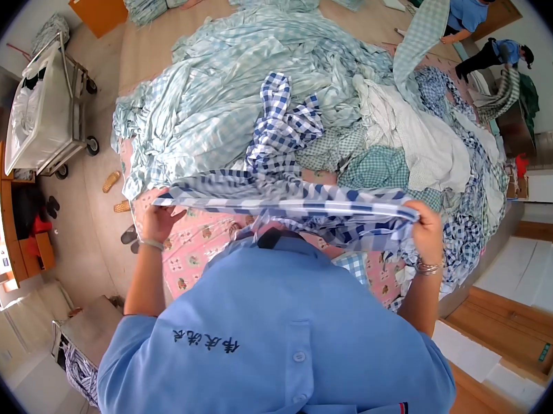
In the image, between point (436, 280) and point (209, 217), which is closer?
point (436, 280)

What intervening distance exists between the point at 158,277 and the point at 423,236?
1.784 feet

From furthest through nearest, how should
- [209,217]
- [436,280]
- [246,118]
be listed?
[209,217] > [246,118] > [436,280]

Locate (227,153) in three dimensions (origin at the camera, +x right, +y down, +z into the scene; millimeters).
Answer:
(-273, -303, 1145)

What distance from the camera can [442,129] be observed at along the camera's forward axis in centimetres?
112.6

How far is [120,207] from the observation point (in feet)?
4.597

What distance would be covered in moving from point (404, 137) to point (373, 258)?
0.889 meters

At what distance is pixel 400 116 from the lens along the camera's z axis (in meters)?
1.156

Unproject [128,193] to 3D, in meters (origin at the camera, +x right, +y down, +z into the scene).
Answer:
(-1.017, -0.092, 1.193)

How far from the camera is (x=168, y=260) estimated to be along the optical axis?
125.2cm

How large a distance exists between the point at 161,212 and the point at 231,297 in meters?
0.361

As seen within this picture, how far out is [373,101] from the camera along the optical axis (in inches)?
47.75

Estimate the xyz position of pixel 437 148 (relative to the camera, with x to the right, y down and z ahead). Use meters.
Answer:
(1.103, -0.401, 1.107)

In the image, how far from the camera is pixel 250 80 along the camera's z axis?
3.314 feet

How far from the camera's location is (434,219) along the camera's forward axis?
0.272 m

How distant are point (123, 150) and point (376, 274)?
2.089m

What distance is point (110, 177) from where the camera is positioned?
1362 mm

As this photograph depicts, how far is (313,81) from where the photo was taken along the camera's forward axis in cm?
110.5

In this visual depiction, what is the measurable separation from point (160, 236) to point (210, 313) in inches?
13.07

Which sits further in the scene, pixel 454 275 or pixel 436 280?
pixel 454 275

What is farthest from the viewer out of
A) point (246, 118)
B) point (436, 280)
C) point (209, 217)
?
point (209, 217)

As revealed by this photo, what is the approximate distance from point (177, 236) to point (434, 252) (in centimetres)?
134.5

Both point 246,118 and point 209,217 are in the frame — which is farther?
point 209,217
